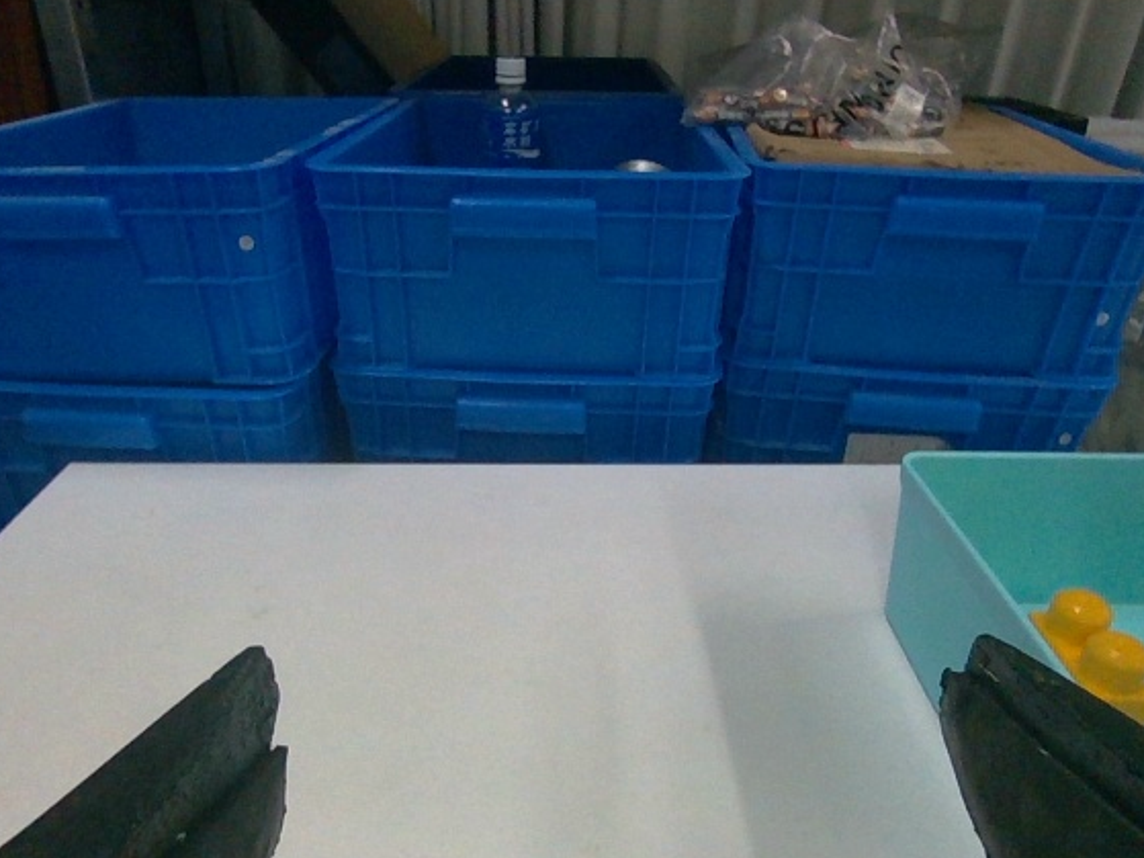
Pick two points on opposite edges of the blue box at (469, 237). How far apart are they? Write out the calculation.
Real span ≈ 29.0 cm
Endpoints: (330, 237), (727, 237)
Span in the image = 727 - 330 = 397 px
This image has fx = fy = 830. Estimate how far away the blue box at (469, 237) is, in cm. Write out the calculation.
Distance = focal length * real span / span in the image = 830 * 29.0 / 397 = 60.6 cm
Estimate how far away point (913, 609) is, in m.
0.443
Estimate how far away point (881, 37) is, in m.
0.778
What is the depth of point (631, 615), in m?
0.487
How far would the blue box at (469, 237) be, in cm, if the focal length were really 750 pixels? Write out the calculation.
Distance = focal length * real span / span in the image = 750 * 29.0 / 397 = 54.8 cm
